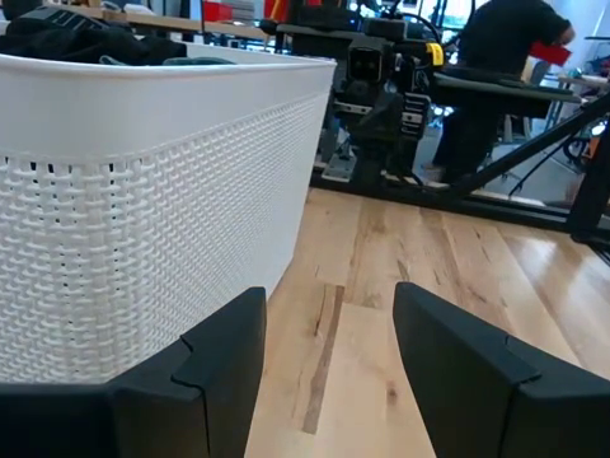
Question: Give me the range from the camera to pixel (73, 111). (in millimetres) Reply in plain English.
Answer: In camera coordinates, pixel (73, 111) has a depth of 106 millimetres.

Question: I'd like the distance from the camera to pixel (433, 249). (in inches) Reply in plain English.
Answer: Pixel (433, 249) appears at a camera distance of 22.1 inches.

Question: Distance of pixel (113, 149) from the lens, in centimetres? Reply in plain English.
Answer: From where the picture was taken, pixel (113, 149) is about 11.7 centimetres away.

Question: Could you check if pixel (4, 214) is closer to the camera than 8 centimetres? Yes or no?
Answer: no

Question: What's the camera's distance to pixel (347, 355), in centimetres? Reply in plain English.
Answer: The camera sees pixel (347, 355) at a depth of 35.0 centimetres.

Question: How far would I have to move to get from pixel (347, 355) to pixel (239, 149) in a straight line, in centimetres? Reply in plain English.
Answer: The distance separating pixel (347, 355) and pixel (239, 149) is roughly 22.1 centimetres.

